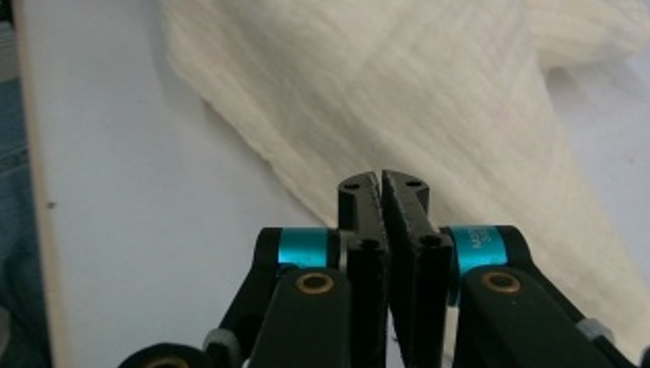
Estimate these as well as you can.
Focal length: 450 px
Need depth of point (570,32) from the camera. I need it in centimetres. Answer in JSON.

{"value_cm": 18.9}

Does point (405,240) sit beyond the 20 cm mark from the camera? Answer in JSON.

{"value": false}

Can you estimate how far point (448,13) is from point (327,118), in centimetres? Answer in JSON.

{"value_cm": 5.1}

I'm checking: point (153,271) further than 7 cm from the camera? Answer in JSON.

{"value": true}

How much more remote from the camera is point (62,329) than point (601,335), in centimetres? Answer in JSON.

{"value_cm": 8.8}

Is point (448,13) at less than 34 cm from the camera? Answer in JSON.

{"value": true}

Check: point (327,118) nearer than 9 cm to camera? Answer in JSON.

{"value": false}

